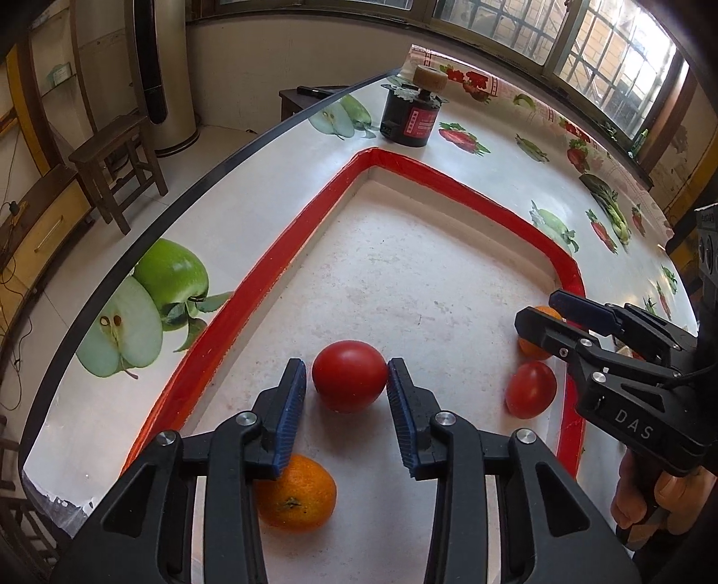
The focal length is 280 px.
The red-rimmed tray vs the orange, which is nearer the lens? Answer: the orange
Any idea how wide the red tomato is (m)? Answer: roughly 0.032 metres
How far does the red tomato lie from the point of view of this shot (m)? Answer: roughly 0.106 metres
